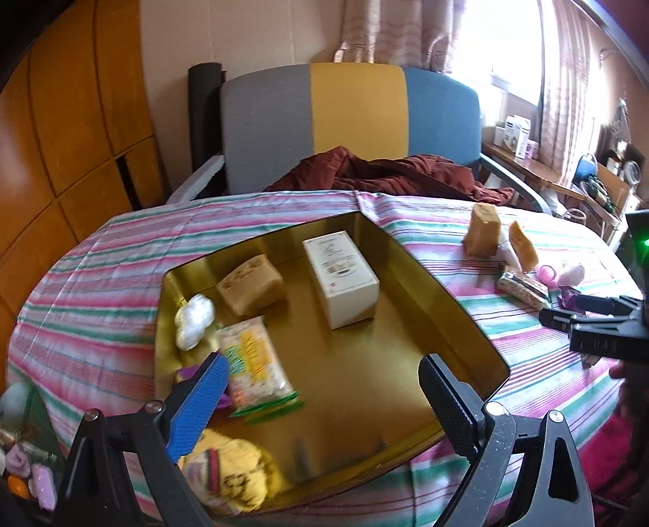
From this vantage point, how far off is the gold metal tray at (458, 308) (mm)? 208
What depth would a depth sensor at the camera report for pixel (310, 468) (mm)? 164
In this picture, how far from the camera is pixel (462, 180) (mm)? 564
